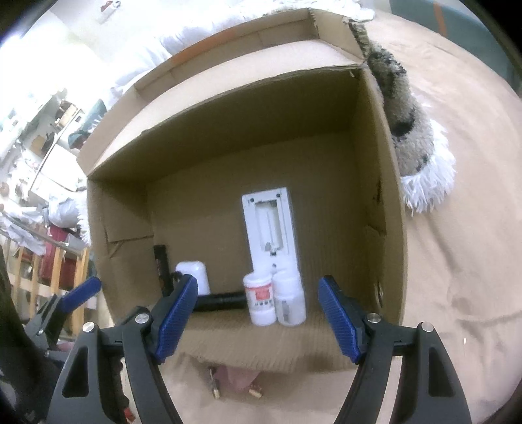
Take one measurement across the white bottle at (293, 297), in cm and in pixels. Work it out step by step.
Physical size: about 2.4 cm
Endpoints: (274, 299), (304, 296)
Size in the image = sqrt((304 - 274)^2 + (299 - 296)^2) = 30 px
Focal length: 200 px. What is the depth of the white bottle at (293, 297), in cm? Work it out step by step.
Distance = focal length * physical size / size in the image = 200 * 2.4 / 30 = 16.0 cm
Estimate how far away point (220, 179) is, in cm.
20.6
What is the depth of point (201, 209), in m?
0.219
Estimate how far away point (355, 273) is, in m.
0.167
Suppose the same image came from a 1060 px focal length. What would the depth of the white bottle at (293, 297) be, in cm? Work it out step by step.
Distance = focal length * physical size / size in the image = 1060 * 2.4 / 30 = 84.8 cm
